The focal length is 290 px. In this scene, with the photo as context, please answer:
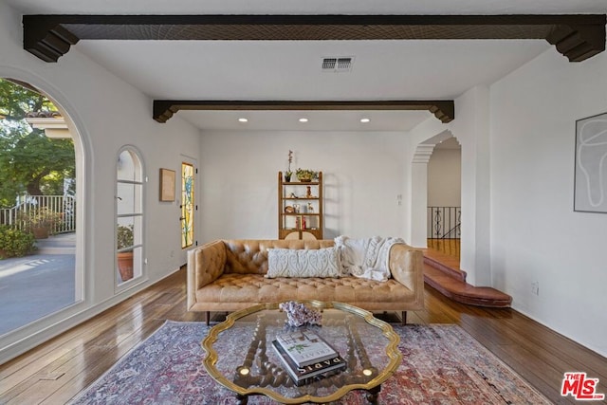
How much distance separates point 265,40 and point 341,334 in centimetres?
255

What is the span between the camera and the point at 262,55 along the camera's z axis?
121 inches

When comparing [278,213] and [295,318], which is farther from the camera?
[278,213]

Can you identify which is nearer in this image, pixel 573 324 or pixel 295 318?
pixel 295 318

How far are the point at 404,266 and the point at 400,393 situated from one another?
130 centimetres

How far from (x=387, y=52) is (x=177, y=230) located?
4.49m

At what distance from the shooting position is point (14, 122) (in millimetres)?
2533

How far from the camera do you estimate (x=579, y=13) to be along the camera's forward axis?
2.41 m

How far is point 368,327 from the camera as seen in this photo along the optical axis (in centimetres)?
209

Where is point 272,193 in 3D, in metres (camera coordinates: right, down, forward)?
(-0.69, -0.21, 6.47)

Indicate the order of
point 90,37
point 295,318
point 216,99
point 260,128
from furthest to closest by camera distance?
point 260,128
point 216,99
point 90,37
point 295,318

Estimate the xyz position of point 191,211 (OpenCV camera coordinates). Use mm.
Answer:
(-2367, 200, 6125)

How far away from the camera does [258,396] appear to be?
1.90m

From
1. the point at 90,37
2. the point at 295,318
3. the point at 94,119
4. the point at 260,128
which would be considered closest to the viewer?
the point at 295,318

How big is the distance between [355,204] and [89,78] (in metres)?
5.00

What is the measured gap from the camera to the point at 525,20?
240 cm

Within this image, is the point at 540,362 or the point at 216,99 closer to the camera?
the point at 540,362

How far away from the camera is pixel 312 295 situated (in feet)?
9.48

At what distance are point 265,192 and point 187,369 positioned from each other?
4.51m

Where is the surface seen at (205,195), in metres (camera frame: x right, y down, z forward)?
(-2.19, -0.15, 6.49)

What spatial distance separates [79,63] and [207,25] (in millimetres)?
1695

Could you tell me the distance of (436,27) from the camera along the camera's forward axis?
94.5 inches

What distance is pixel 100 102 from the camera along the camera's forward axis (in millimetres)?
3365
